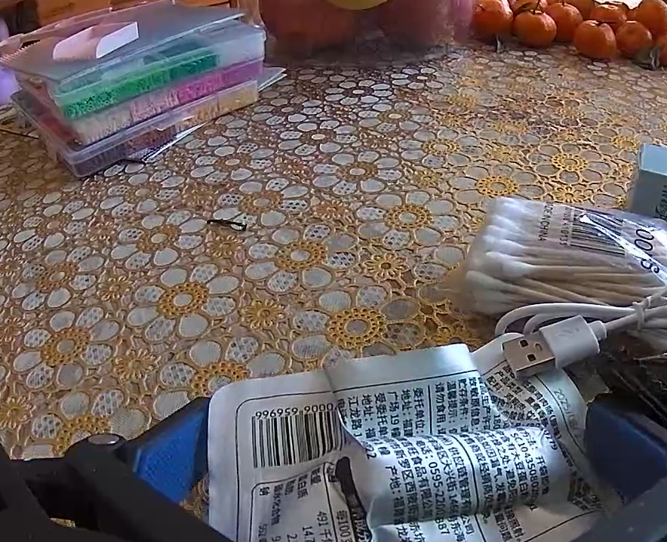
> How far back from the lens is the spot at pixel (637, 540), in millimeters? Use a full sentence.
The z-distance from the camera to the spot at pixel (637, 540) is 59 millimeters.
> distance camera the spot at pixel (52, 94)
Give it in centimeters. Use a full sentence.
Seen from the camera, the spot at pixel (52, 94) lies at a depth of 27.7 centimeters.
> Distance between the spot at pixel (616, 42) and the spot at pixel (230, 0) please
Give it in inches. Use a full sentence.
As the crow flies, the spot at pixel (616, 42) to the spot at pixel (230, 0) is 47.8 inches.
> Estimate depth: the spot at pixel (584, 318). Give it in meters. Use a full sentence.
The depth of the spot at pixel (584, 318) is 0.151 meters.
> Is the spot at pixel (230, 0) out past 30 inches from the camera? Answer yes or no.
yes
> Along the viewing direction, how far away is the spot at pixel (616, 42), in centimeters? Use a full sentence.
The camera sees the spot at pixel (616, 42) at a depth of 39.7 centimeters.
